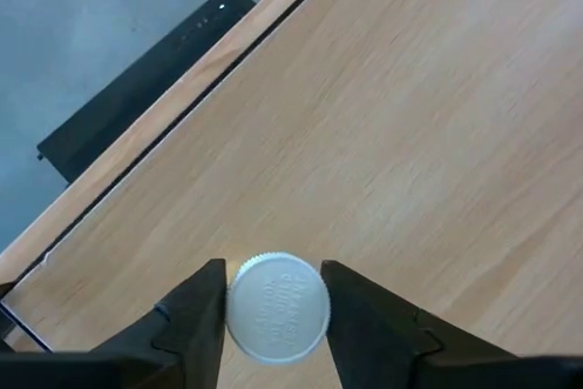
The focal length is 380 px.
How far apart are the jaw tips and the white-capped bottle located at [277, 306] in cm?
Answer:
1.9 centimeters
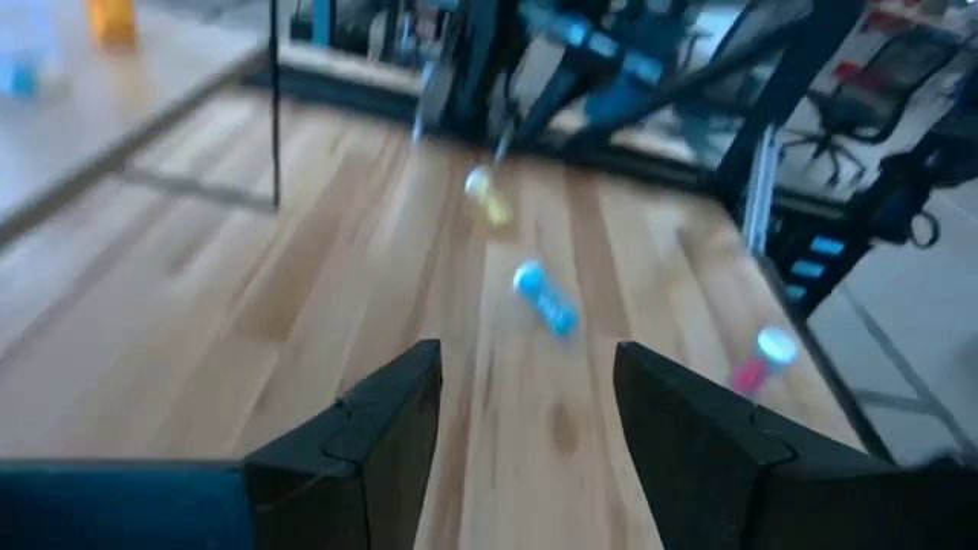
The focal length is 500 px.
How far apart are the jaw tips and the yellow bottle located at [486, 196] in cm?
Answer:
42.2 centimeters
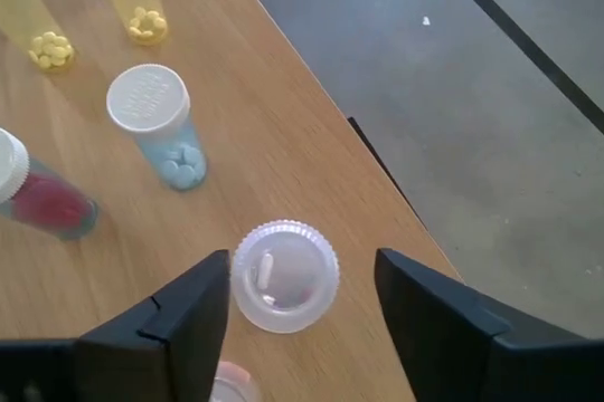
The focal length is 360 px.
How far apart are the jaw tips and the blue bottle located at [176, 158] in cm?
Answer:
7.1 centimeters
